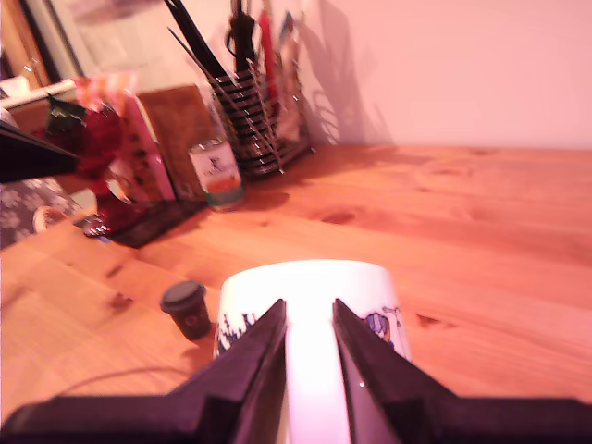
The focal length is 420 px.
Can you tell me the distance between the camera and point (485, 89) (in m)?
0.524

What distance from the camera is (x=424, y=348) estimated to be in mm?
281

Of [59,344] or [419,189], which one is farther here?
[419,189]

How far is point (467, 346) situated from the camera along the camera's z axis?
0.896 feet

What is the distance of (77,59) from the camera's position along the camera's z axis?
1.738 meters

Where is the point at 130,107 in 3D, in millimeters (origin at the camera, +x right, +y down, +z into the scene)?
(-236, -158, 584)

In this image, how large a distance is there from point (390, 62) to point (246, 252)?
34.3 centimetres

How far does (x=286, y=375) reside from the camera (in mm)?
121

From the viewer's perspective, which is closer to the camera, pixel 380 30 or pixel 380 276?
pixel 380 276

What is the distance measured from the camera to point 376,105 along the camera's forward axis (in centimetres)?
63.4

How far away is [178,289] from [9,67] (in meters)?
2.029

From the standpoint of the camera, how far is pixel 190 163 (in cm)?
60.3

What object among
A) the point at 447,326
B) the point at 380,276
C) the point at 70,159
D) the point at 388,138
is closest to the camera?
the point at 380,276

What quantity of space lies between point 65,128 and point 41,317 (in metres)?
0.229

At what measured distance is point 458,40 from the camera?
51.8 centimetres

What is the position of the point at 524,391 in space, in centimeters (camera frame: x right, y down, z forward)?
(12.4, 9.5, 23.6)

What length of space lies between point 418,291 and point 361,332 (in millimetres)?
240

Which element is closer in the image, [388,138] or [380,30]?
[380,30]

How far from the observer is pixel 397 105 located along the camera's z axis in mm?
613

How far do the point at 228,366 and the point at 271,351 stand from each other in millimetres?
12

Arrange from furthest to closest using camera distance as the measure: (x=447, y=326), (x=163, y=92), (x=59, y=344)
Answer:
(x=163, y=92), (x=59, y=344), (x=447, y=326)

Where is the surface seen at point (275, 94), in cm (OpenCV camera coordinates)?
(-3.9, -18.6, 61.7)

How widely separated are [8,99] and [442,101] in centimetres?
170.4
